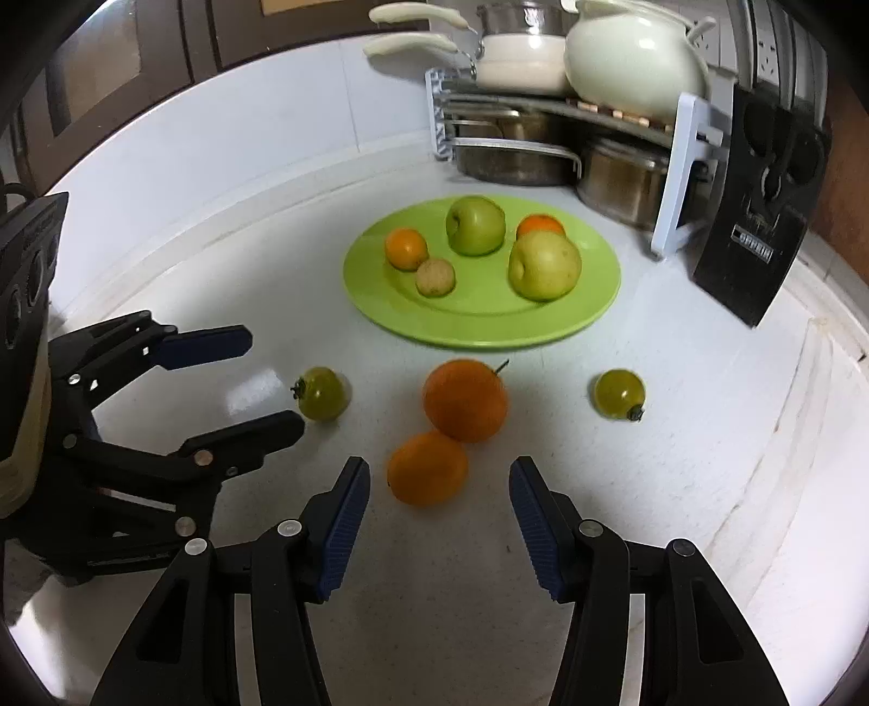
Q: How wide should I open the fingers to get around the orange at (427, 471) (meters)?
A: Maybe 0.035 m.
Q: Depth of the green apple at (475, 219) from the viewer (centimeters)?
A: About 23.8 cm.
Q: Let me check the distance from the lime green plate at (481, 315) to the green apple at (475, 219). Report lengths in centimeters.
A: About 8.3 cm.
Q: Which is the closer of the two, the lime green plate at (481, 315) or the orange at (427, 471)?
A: The orange is closer.
